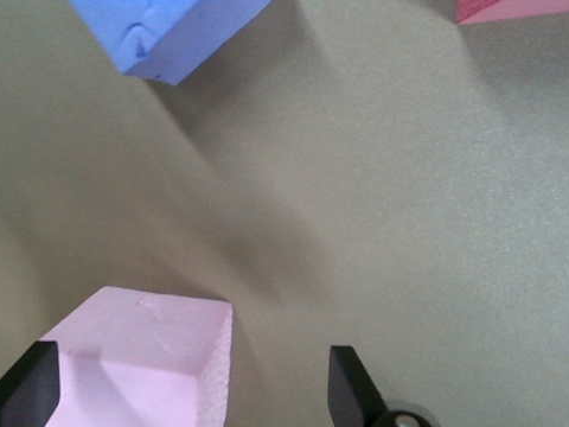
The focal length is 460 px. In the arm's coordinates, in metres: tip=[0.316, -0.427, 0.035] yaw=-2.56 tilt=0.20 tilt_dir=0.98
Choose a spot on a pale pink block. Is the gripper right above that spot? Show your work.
Pale pink block: pixel (138, 392)
Spot straight below the gripper: (195, 368)
Gap right in the image ≈ -0.016 m
Gap up in the image ≈ -0.003 m
Image right, in the arm's axes = (cos(yaw), sin(yaw)) = (cos(-2.56), sin(-2.56)) = (-0.836, -0.549)
Image up, in the arm's axes = (-sin(yaw), cos(yaw)) = (0.549, -0.836)
Move = gap right · image right + gap up · image up = -0.016 · (-0.836, -0.549) + (-0.003) · (0.549, -0.836) = (0.012, 0.011) m
Target = tip + move = (0.316, -0.427) + (0.012, 0.011) = (0.328, -0.416) m
Distance to move = √(0.012² + 0.011²) = 0.016 m
Lined up (within 0.02 m)? 0.016 < 0.02, so yes
